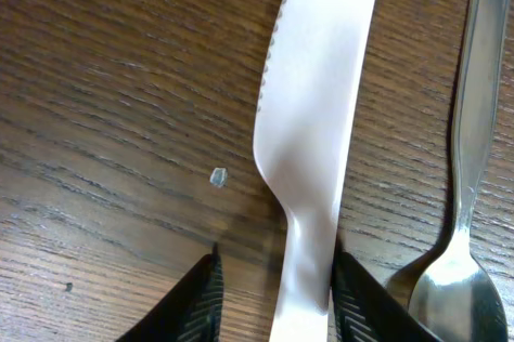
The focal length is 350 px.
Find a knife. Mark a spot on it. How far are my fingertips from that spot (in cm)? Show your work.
Where the fingertips would meet: at (277, 272), depth ≈ 9.5 cm
Knife: at (309, 83), depth ≈ 8.2 cm
Ahead = object depth - fingertip depth = 8.2 - 9.5 = -1.3 cm
Right of the fingertips ≈ 0.8 cm
Down from the fingertips ≈ -4.9 cm
Distance = √(ahead² + right² + down²) = √((-1.3)² + 0.8² + (-4.9)²) = 5.1 cm
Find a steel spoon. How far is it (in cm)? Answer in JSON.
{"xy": [457, 307], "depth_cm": 9.9}
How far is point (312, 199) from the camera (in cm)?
9.0
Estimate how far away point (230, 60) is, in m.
0.082
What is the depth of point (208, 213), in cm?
9.3
